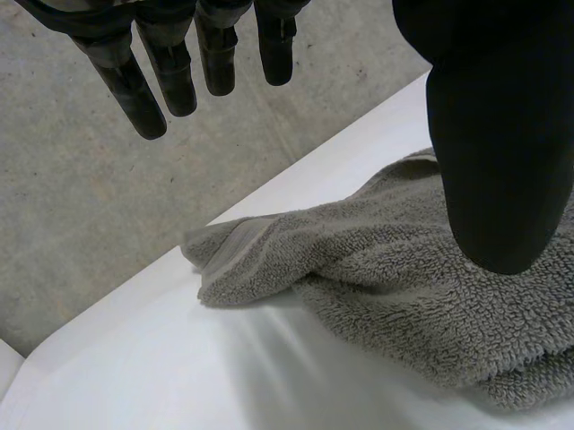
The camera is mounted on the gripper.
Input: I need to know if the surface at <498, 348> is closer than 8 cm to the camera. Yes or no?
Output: No.
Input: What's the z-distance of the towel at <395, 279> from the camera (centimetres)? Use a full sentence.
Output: The towel at <395, 279> appears at a camera distance of 19.4 cm.
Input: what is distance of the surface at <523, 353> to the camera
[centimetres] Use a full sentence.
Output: The range from the camera to the surface at <523, 353> is 14.2 cm.
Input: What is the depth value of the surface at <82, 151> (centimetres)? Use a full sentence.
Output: The range from the camera to the surface at <82, 151> is 54.4 cm.
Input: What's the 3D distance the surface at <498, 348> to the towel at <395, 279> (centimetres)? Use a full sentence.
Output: In the real scene, the surface at <498, 348> and the towel at <395, 279> are separated by 6.0 cm, point to point.
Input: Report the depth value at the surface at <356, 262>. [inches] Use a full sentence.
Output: Looking through the camera, the surface at <356, 262> is about 8.6 in away.
